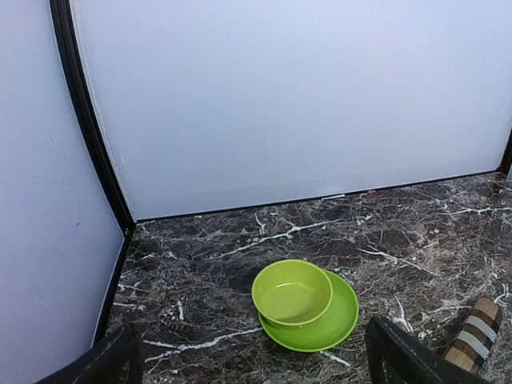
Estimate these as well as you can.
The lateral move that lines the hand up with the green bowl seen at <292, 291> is 6.3 cm right.
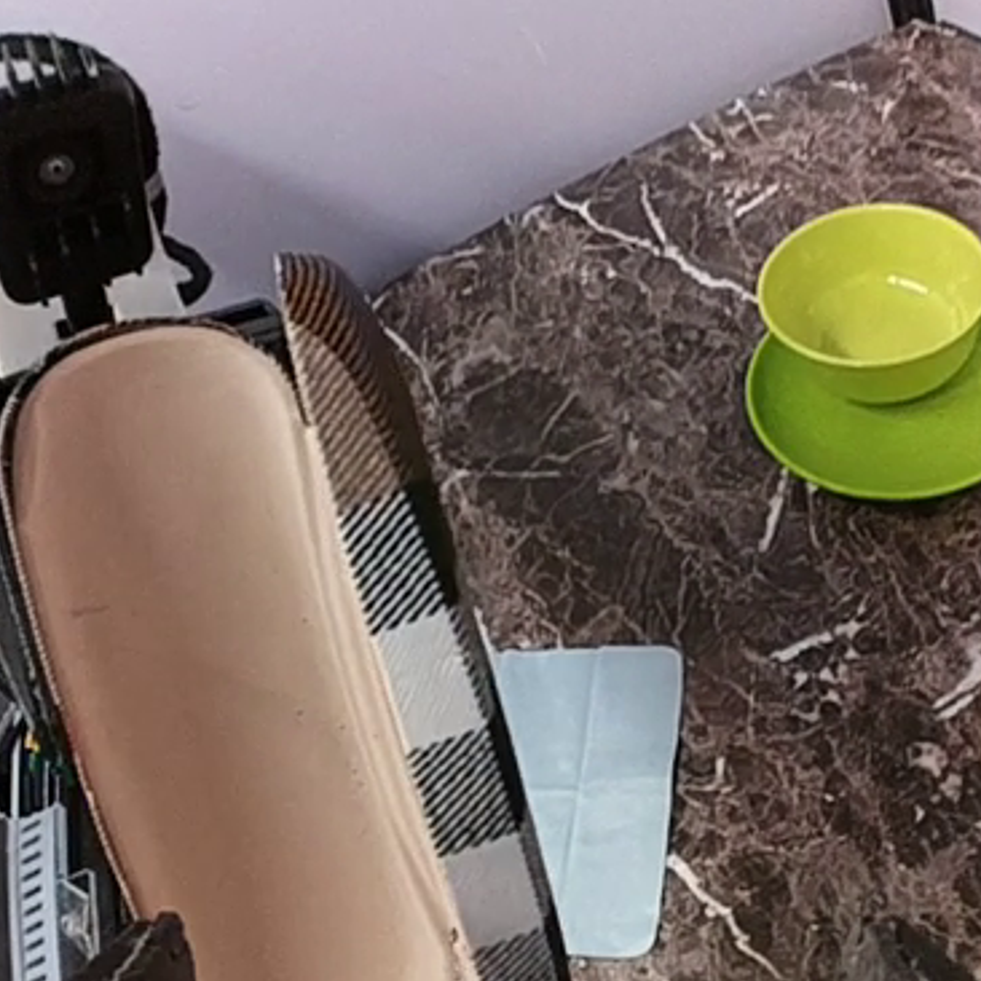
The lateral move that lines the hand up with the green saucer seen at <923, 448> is 18.5 cm right.
